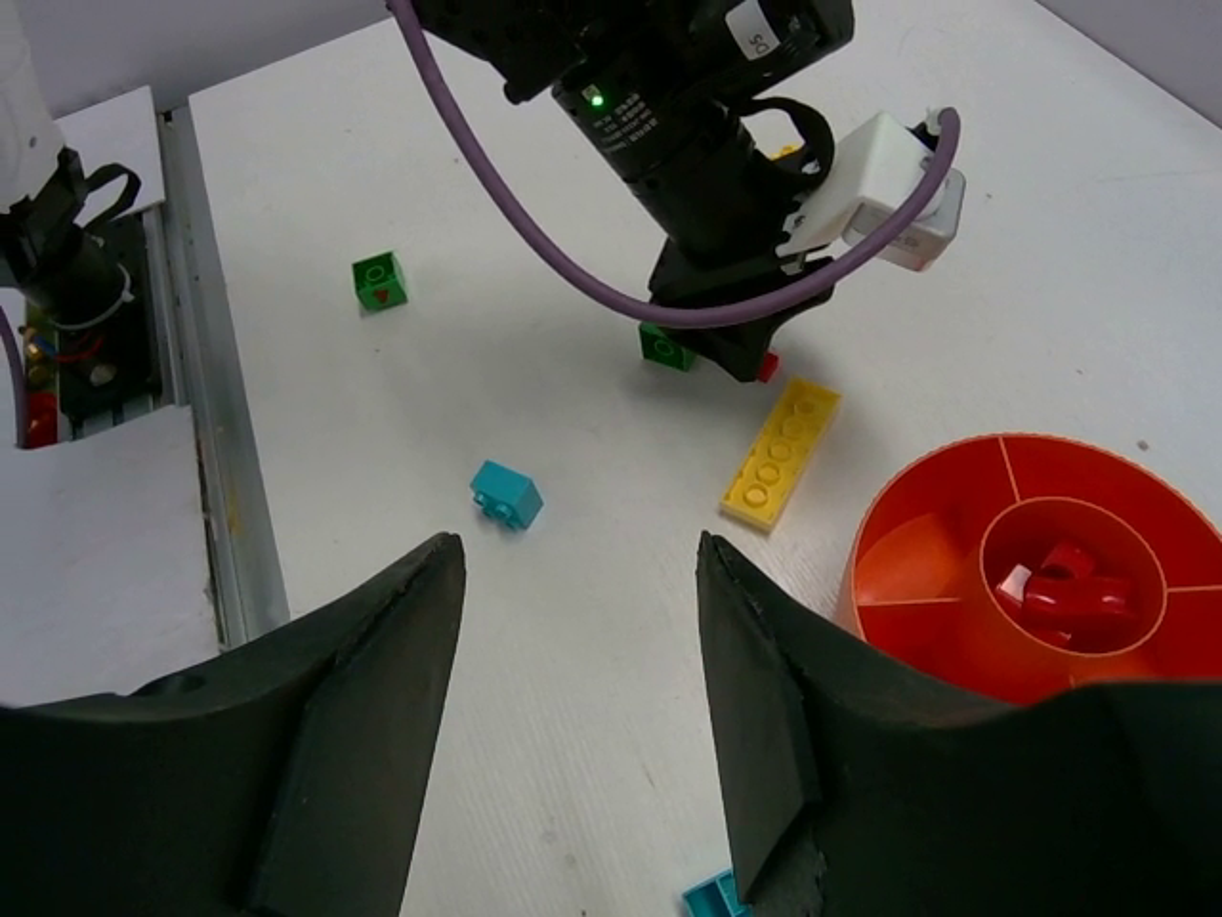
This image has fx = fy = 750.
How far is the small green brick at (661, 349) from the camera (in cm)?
47.4
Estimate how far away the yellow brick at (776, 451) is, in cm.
43.6
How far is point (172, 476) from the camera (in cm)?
49.1
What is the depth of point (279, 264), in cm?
58.7
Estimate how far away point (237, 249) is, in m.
0.603
